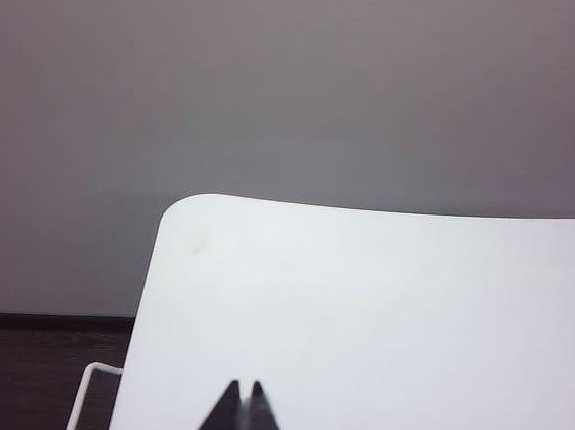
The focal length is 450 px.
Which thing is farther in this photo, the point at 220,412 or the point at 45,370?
the point at 45,370

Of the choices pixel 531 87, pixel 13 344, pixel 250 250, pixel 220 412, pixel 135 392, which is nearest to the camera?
pixel 220 412

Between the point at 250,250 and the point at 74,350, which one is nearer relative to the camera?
the point at 250,250

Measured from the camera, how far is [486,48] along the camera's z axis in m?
0.710

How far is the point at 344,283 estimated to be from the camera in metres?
0.396

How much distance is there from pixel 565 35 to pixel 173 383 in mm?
748

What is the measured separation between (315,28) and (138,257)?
0.577 metres

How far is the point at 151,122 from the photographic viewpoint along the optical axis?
76.2cm

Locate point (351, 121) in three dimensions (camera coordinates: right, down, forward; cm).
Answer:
(11.0, -16.0, 77.9)

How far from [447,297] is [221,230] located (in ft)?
0.696

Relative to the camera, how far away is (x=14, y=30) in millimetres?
655

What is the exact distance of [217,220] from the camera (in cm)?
44.4

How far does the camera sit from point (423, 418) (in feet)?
1.006

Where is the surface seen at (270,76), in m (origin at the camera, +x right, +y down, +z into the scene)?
(-0.027, -0.220, 0.723)

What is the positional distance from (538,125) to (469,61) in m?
0.190

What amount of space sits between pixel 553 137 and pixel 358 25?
0.418 metres

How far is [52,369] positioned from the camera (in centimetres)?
101.3

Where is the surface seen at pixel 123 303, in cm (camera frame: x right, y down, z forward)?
(-37.2, 20.1, 103.9)

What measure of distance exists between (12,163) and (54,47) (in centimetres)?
23.8

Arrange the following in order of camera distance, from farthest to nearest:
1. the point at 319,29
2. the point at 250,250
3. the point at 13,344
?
the point at 13,344 > the point at 319,29 > the point at 250,250

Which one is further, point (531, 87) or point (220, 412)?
point (531, 87)

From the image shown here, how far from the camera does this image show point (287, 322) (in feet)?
1.172

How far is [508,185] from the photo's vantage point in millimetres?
879
